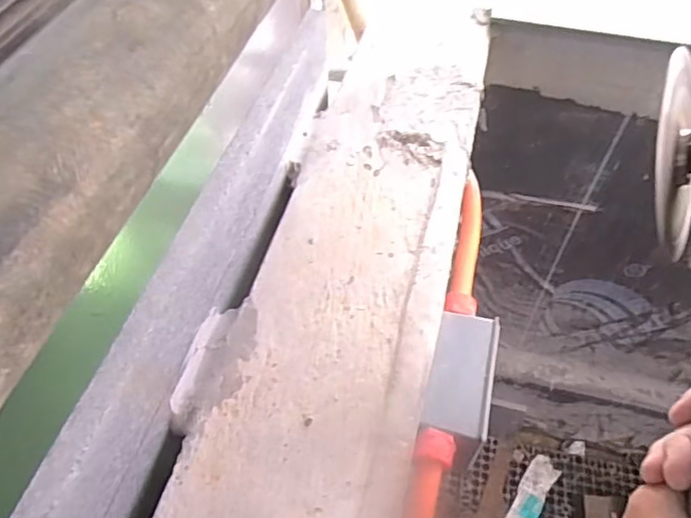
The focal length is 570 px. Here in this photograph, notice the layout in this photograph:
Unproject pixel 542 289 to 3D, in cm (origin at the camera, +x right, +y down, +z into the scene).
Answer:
(41.3, 6.4, 120.4)

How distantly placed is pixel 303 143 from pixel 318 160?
0.031 m

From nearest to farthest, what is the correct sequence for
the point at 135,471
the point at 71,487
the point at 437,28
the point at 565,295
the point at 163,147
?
1. the point at 163,147
2. the point at 71,487
3. the point at 135,471
4. the point at 437,28
5. the point at 565,295

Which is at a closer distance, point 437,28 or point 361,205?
point 361,205

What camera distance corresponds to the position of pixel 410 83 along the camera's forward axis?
2.165 ft

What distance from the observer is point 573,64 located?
2.538 feet

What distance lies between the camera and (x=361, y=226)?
0.530m

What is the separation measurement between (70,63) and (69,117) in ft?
0.058

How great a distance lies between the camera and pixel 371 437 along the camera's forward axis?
0.406 metres

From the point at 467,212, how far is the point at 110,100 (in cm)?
50.9

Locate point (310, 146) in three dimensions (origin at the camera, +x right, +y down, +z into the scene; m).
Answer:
(-0.036, -0.117, 0.598)

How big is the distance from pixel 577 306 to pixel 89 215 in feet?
4.002

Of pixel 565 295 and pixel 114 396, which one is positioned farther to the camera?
pixel 565 295

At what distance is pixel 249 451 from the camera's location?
403 millimetres

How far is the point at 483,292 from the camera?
1253mm

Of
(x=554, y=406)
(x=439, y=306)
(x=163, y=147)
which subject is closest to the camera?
(x=163, y=147)

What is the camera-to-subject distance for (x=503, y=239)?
1.101m

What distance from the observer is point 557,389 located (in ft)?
4.506

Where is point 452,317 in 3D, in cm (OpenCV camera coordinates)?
(9.6, 5.3, 51.8)

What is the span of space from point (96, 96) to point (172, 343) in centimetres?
28.4

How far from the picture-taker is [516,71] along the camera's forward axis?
0.812 m

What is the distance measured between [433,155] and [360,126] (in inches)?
3.45

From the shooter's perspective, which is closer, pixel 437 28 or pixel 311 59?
pixel 311 59
